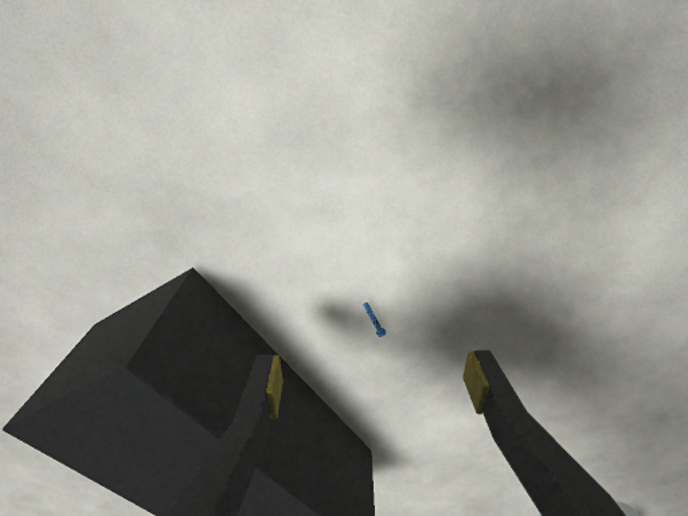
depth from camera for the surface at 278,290 About 0.184 m.
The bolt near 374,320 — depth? Roughly 0.189 m from the viewpoint.
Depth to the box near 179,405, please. The depth is 0.135 m.
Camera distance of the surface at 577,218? About 0.161 m from the camera.
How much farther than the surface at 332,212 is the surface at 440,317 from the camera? Looks like 0.031 m.
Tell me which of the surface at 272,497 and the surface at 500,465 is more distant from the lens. Probably the surface at 500,465.
